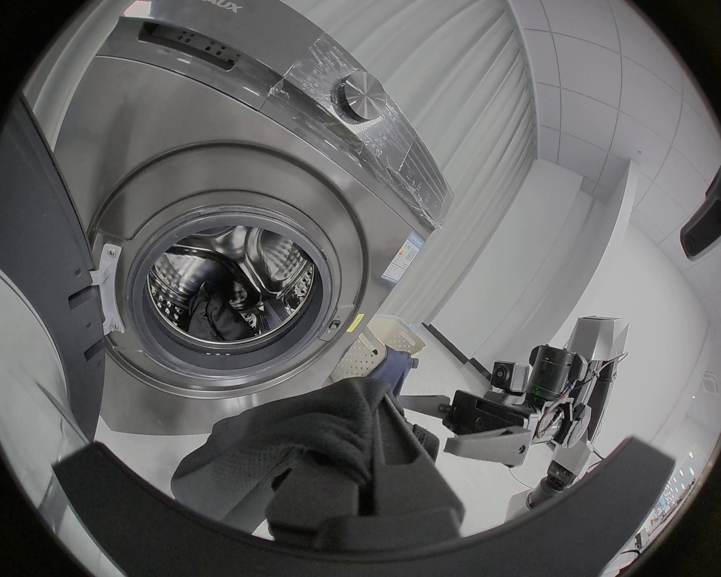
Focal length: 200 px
Along the camera's viewing axis, pixel [474, 189] is 131.4 cm out.
Pixel [455, 332] appears at a camera distance of 229.9 cm.
Of pixel [474, 153] and pixel [257, 129], the one sitting further away is pixel [474, 153].
The photo places pixel [215, 350] at a depth of 33.6 cm.
